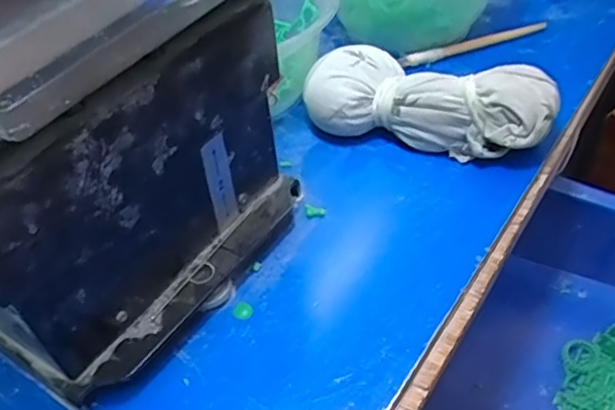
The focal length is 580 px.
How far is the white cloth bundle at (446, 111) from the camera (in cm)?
33.4
